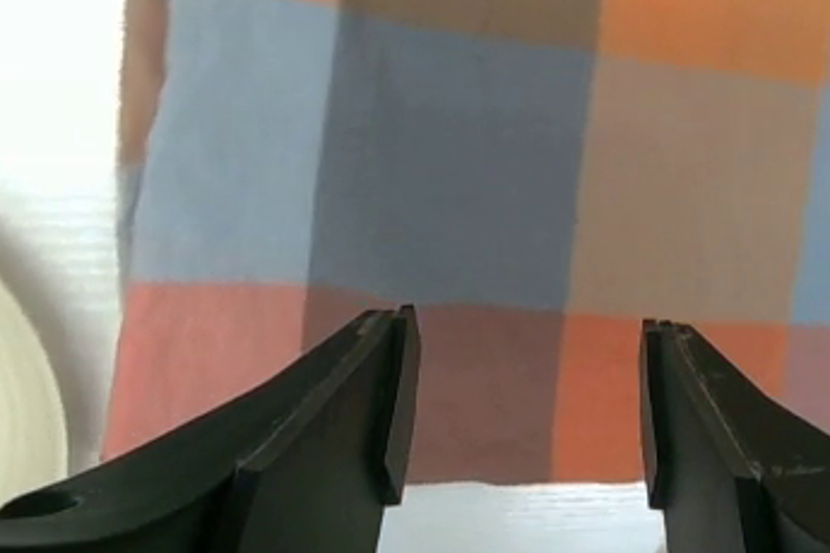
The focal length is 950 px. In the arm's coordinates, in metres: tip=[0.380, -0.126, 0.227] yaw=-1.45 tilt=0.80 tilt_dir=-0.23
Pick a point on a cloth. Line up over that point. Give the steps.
Cloth: at (706, 80)
Where the gripper would land: (358, 202)
Error right in the picture ≈ 0.136 m
Error up in the picture ≈ 0.045 m
Picture right, in the arm's axes = (cos(yaw), sin(yaw)) = (cos(-1.45), sin(-1.45)) = (0.121, -0.993)
Picture up, in the arm's axes = (-sin(yaw), cos(yaw)) = (0.993, 0.121)
Move = error right × picture right + error up × picture up = 0.136 × (0.121, -0.993) + 0.045 × (0.993, 0.121) = (0.061, -0.130) m
Target = tip + move = (0.380, -0.126) + (0.061, -0.130) = (0.441, -0.256) m
Length of the move = √(0.061² + (-0.130)²) = 0.144 m
Lined up before the move (within 0.02 m)? 0.144 ≥ 0.02, so no
